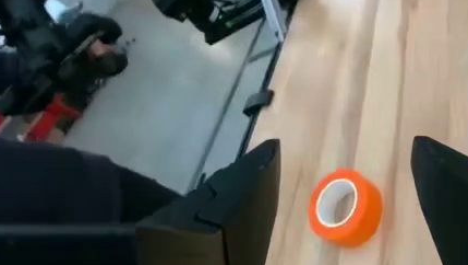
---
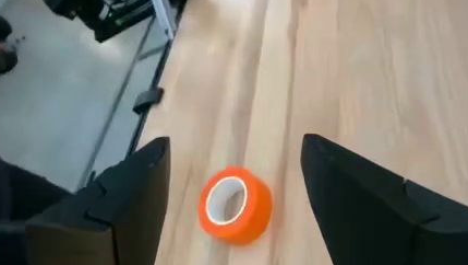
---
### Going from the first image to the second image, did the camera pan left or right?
Right.

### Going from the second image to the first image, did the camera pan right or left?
Left.

